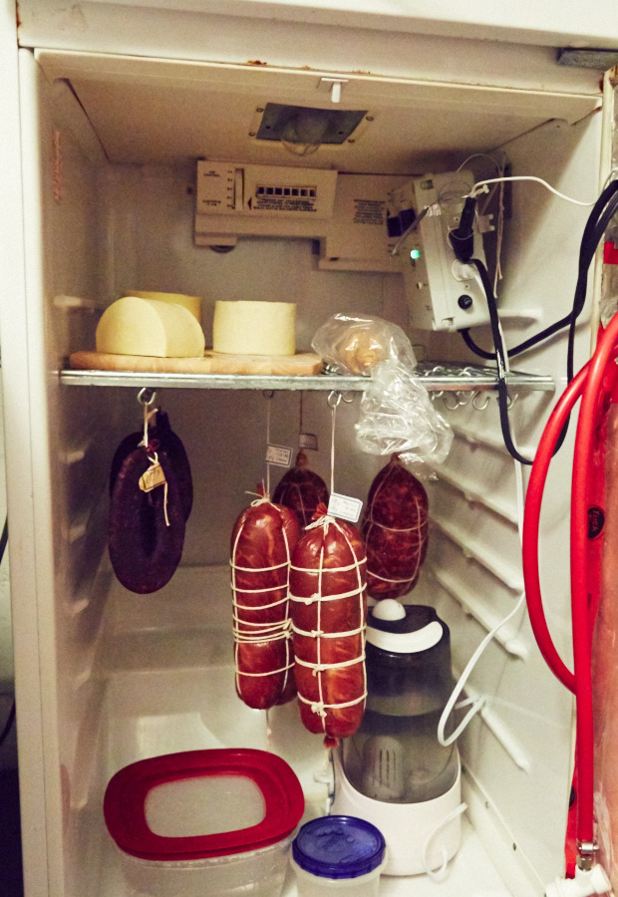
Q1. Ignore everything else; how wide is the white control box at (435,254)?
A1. 8.8 centimetres

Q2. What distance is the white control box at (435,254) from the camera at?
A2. 108.9 centimetres

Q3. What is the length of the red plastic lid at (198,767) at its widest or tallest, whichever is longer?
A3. 21.1 centimetres

